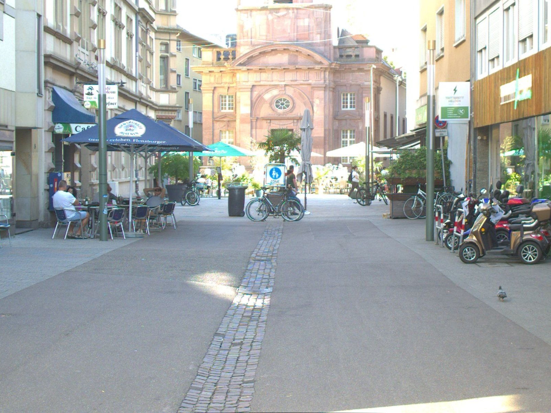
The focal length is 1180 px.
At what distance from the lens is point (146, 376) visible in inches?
358

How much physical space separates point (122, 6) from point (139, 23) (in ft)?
16.4

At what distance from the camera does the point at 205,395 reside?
8.57 metres

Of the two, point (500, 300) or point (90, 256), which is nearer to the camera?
point (500, 300)

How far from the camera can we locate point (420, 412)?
7887 millimetres

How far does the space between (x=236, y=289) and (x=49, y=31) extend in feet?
46.9

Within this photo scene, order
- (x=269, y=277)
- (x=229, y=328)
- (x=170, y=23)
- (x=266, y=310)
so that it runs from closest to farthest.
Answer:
(x=229, y=328), (x=266, y=310), (x=269, y=277), (x=170, y=23)

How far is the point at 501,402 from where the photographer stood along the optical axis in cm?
820

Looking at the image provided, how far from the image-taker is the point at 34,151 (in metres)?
29.9

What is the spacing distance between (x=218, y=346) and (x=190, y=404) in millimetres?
2992

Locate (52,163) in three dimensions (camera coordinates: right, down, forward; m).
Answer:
(-5.89, -1.13, 31.16)

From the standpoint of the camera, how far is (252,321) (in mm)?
13195

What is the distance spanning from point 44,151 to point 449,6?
15812 millimetres

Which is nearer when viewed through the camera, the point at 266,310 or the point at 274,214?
the point at 266,310

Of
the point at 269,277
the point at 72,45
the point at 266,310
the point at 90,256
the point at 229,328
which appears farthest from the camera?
the point at 72,45

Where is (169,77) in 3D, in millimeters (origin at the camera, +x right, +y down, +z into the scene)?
(-5133, -6224, 57341)

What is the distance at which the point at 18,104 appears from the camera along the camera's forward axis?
2723cm

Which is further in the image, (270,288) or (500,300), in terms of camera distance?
(270,288)

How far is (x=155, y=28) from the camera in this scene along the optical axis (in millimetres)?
52434

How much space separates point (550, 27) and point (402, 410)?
647 inches

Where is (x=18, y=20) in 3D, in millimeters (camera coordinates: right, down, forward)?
(-5958, -4284, 27295)

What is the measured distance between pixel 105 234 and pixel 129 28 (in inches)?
740

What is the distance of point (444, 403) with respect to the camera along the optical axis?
8180mm
